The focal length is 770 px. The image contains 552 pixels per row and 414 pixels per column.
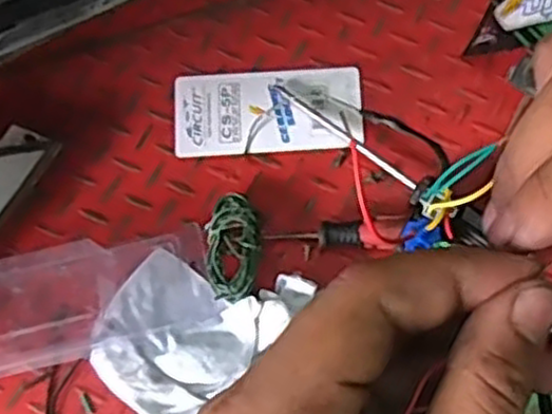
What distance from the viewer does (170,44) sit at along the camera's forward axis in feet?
2.169

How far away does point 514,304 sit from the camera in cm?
17.7

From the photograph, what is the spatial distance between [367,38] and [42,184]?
0.284 metres

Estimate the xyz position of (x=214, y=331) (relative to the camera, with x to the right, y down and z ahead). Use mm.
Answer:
(-42, 91, 565)

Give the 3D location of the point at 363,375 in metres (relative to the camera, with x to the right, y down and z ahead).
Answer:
(0.020, 0.037, 0.168)

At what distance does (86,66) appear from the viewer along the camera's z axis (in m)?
0.659

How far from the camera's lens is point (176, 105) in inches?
25.27

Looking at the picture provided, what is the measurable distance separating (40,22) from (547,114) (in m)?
0.258

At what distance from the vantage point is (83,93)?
654 millimetres

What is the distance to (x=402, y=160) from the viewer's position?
1.972ft

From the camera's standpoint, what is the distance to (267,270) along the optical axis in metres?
0.583

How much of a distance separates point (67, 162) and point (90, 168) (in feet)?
0.062

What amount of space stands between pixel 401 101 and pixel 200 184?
0.569ft

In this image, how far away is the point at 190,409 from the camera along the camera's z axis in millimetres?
552

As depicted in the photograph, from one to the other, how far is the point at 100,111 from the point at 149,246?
125 millimetres

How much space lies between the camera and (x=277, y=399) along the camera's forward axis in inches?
6.46

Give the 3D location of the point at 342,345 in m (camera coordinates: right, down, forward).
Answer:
(0.015, 0.031, 0.168)
